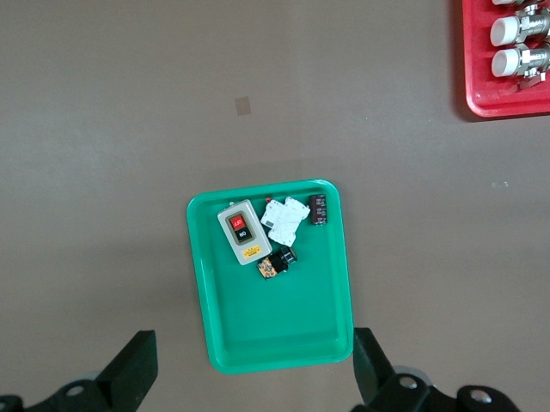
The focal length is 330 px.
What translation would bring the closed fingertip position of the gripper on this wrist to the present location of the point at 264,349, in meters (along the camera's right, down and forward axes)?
(-0.015, 0.199, 0.454)

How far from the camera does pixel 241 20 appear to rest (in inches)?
21.81

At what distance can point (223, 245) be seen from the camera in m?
0.60

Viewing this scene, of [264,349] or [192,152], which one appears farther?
[264,349]

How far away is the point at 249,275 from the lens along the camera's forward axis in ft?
1.99

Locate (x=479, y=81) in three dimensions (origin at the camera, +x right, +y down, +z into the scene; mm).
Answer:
(341, -218, 559)

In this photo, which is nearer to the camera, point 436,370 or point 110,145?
point 110,145

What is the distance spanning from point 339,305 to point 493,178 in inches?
13.88

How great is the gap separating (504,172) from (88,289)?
78.1 centimetres

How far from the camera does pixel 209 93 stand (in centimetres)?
56.8

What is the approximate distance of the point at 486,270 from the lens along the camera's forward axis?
1.974 feet

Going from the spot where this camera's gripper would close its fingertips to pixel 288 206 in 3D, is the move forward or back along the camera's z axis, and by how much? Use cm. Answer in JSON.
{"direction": "forward", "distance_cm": 39.7}

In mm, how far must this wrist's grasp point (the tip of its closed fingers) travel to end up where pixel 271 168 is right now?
439

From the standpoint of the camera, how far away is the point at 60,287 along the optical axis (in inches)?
24.10

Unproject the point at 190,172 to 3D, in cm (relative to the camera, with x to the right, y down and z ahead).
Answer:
(-15.3, -6.5, 58.5)

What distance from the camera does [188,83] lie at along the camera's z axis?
1.860 feet

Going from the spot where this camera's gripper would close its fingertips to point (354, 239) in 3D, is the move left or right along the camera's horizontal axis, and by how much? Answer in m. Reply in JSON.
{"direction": "right", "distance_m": 0.148}

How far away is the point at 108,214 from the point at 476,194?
65.6 cm

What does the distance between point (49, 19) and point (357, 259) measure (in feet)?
2.20

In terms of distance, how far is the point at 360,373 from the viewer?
135 mm

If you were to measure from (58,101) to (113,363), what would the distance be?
0.60 meters

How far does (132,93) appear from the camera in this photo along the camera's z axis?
57.0 centimetres

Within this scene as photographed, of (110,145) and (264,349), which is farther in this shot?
(264,349)

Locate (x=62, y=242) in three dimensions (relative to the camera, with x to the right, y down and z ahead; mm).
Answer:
(-393, 60, 602)

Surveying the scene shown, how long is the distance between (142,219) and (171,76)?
0.832 ft
